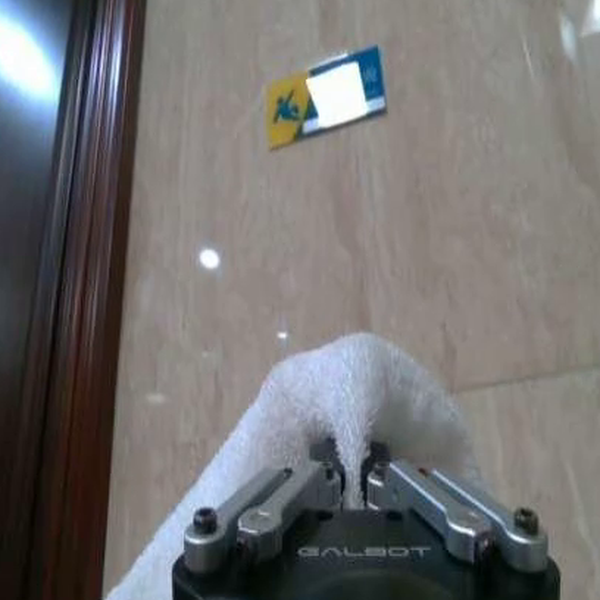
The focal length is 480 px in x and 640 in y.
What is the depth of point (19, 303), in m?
0.652
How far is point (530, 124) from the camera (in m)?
0.409
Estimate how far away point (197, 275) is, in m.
0.462
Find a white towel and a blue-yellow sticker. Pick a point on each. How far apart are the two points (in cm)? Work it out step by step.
White towel: at (353, 390), depth ~ 19.5 cm
Blue-yellow sticker: at (340, 91), depth ~ 47.6 cm
Difference in the image plane ~ 18.3 cm
Depth difference = 47.6 - 19.5 = 28.1 cm
Distance = sqrt(difference in the image plane**2 + depth difference**2) = sqrt(18.3**2 + 28.1**2) = 33.5 cm
